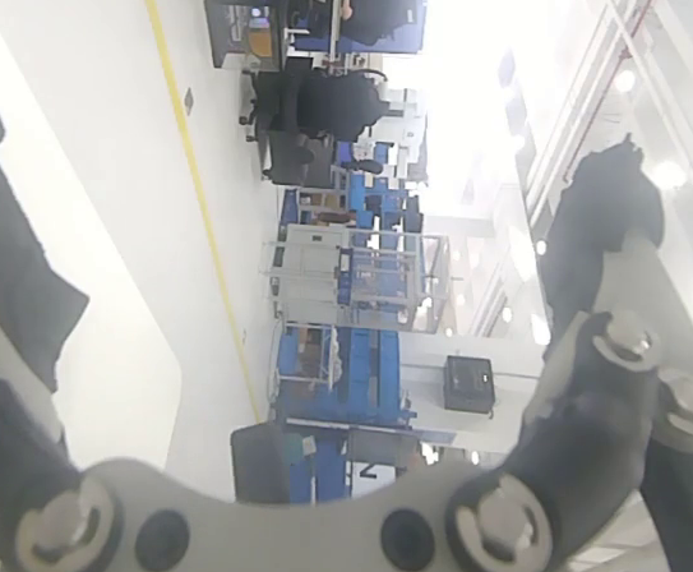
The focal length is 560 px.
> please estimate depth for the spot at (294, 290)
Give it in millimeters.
5725 mm
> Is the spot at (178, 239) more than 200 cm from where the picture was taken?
Yes
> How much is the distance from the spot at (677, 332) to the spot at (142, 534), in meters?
0.082 m
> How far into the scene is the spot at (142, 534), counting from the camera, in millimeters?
72 mm
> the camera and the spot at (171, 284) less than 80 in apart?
No
